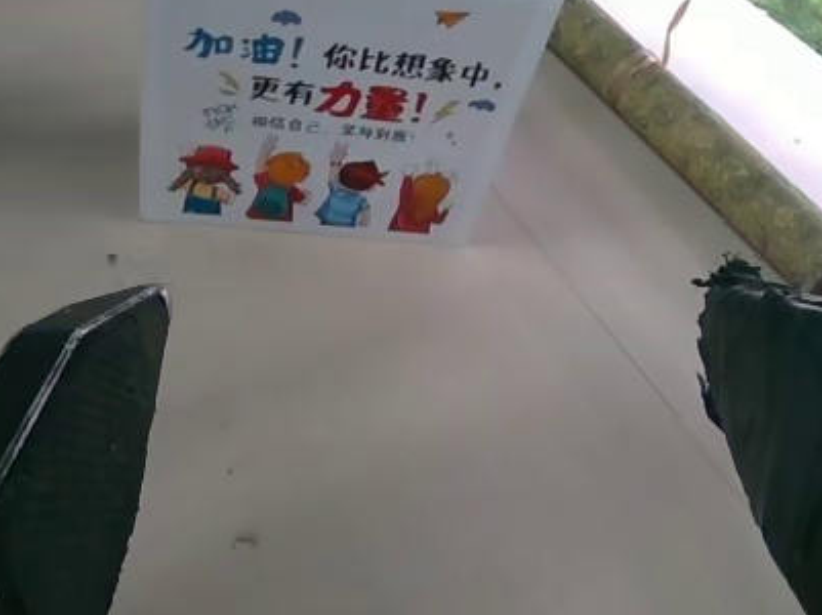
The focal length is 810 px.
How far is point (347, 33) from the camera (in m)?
0.345
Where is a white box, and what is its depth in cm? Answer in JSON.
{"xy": [355, 3], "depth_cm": 33.7}
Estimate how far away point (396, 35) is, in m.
0.346
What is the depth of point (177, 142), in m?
0.378
